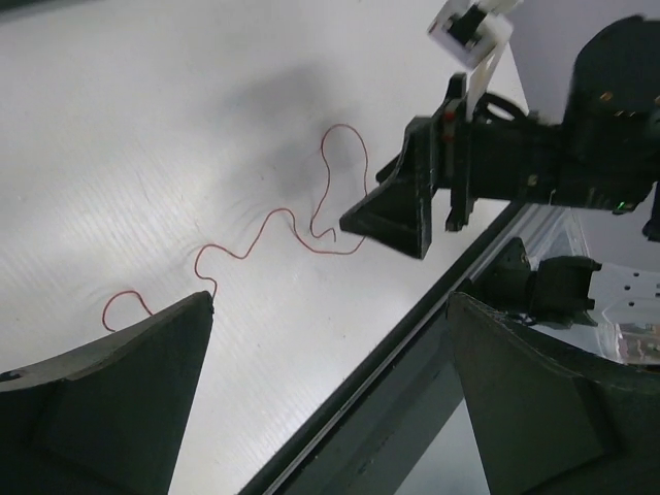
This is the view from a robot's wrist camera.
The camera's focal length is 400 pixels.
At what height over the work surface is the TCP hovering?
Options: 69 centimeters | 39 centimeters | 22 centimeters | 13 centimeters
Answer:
22 centimeters
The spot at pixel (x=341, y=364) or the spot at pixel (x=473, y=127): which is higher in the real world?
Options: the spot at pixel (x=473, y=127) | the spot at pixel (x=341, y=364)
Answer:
the spot at pixel (x=473, y=127)
